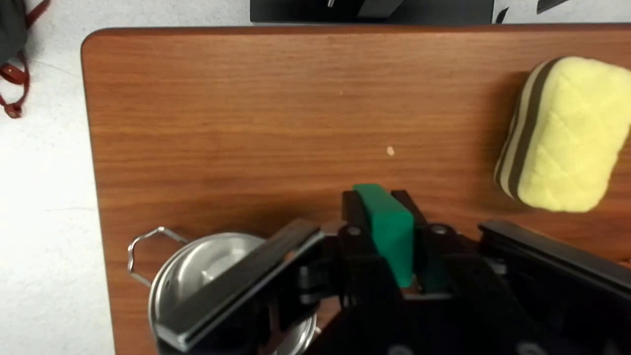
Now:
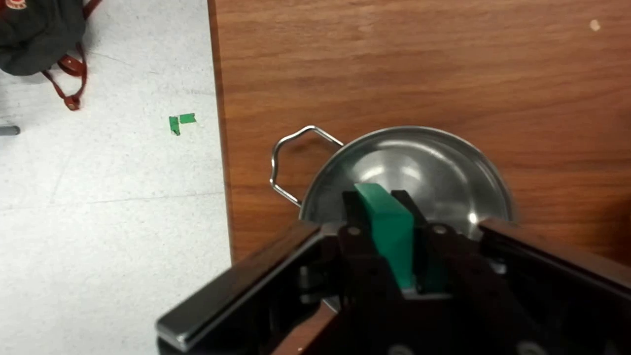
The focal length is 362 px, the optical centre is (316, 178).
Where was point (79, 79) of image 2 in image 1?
[21, 87]
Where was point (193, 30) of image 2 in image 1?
hidden
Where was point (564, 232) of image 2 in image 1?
hidden
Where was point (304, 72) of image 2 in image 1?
[165, 174]
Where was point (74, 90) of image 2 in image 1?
[15, 98]
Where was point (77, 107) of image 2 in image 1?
[18, 115]
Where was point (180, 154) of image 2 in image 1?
hidden
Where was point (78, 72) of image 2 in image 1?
[20, 80]
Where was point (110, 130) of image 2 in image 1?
[53, 139]
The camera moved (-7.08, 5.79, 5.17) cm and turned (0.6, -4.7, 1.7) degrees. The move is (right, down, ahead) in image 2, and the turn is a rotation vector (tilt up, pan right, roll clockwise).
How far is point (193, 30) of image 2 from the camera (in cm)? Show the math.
Same point in image 1: hidden, so can't triangulate
Depth: about 94.3 cm
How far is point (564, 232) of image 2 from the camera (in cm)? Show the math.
Same point in image 1: hidden, so can't triangulate
Depth: about 19.7 cm
